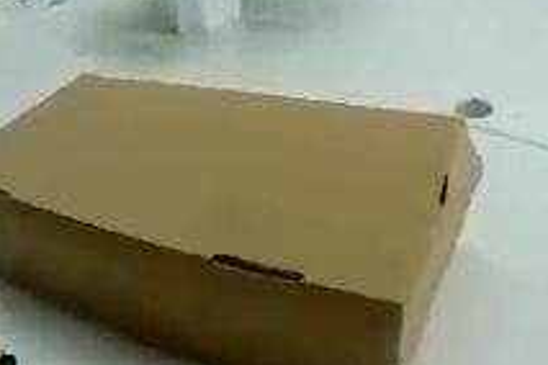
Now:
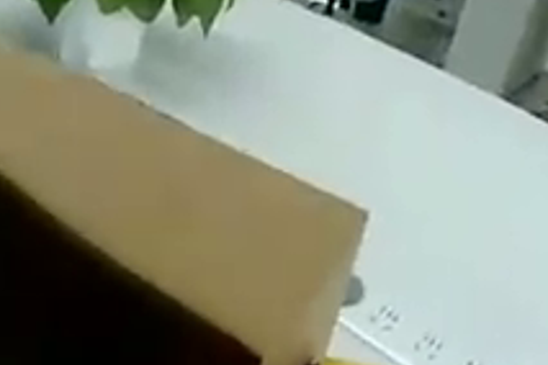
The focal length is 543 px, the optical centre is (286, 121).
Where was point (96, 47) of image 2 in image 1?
[208, 9]
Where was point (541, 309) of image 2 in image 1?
out of view
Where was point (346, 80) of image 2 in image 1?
out of view
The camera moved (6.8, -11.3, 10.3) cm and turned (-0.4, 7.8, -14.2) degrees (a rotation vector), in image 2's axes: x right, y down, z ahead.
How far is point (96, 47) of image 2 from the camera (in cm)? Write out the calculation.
In image 1: (208, 9)
Lens distortion: too large to triangulate
Estimated depth ≈ 65.6 cm
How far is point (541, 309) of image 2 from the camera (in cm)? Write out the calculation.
In image 1: out of view, so can't triangulate
Estimated depth ≈ 43.5 cm
